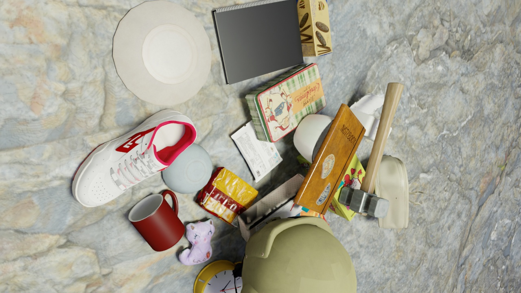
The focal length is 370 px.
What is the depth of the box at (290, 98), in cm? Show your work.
Endpoints: (252, 122), (321, 84)
Real span ≈ 17.6 cm
Span in the image = sqrt((321 - 252)^2 + (122 - 84)^2) = 79 px
Distance from the camera = focal length * real span / span in the image = 370 * 17.6 / 79 = 82.4 cm
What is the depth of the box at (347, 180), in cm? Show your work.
Endpoints: (301, 155), (339, 216)
Real span ≈ 18.4 cm
Span in the image = sqrt((339 - 301)^2 + (216 - 155)^2) = 72 px
Distance from the camera = focal length * real span / span in the image = 370 * 18.4 / 72 = 94.6 cm
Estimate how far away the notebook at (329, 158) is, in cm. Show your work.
Endpoints: (354, 114), (308, 208)
Real span ≈ 23.9 cm
Span in the image = sqrt((354 - 308)^2 + (208 - 114)^2) = 105 px
Distance from the camera = focal length * real span / span in the image = 370 * 23.9 / 105 = 84.2 cm
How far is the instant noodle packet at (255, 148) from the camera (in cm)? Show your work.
Endpoints: (243, 125), (269, 172)
Real span ≈ 12.1 cm
Span in the image = sqrt((269 - 243)^2 + (172 - 125)^2) = 54 px
Distance from the camera = focal length * real span / span in the image = 370 * 12.1 / 54 = 82.9 cm
